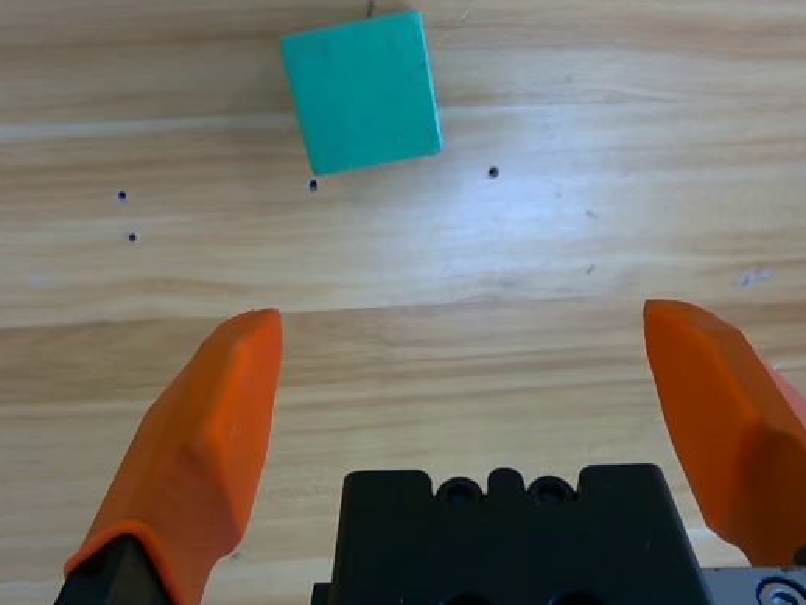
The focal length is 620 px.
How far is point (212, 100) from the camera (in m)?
0.211
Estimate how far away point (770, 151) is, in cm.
23.5
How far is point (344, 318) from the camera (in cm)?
25.2
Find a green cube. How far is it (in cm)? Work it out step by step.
Position in the image: (361, 90)
Edges: (349, 22), (377, 165)
Size in pixels = √((377 − 349)² + (165 − 22)²) = 146 px
Actual size ≈ 4.0 cm
Distance from the camera = focal length × actual size ÷ size in pixels = 620 × 4.0 ÷ 146 = 17.0 cm
